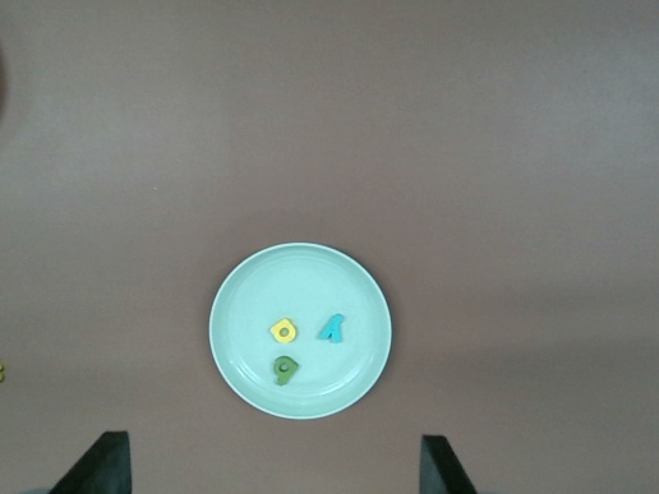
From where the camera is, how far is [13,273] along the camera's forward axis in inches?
21.84

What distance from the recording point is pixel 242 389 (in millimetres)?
548

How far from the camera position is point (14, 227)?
1.799 ft

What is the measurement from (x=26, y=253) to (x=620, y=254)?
0.665 m

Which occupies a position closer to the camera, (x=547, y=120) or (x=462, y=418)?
(x=547, y=120)

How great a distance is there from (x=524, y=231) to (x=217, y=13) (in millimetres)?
401

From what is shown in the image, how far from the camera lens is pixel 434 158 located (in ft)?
1.759

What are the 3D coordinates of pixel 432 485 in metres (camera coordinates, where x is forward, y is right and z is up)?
(0.130, 0.027, -0.064)

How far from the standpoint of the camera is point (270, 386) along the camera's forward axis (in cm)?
55.8

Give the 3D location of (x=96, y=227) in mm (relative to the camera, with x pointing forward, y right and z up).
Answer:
(548, -263, 22)

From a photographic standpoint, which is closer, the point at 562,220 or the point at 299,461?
the point at 562,220

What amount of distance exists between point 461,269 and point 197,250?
29.4cm

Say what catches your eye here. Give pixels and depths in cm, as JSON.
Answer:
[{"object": "green plate", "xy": [236, 327], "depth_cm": 55.1}]

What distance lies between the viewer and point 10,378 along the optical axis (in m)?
0.569

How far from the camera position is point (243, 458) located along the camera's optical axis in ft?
1.896

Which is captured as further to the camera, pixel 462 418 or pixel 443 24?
pixel 462 418

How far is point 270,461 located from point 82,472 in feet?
1.642

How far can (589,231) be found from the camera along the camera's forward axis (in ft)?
1.784
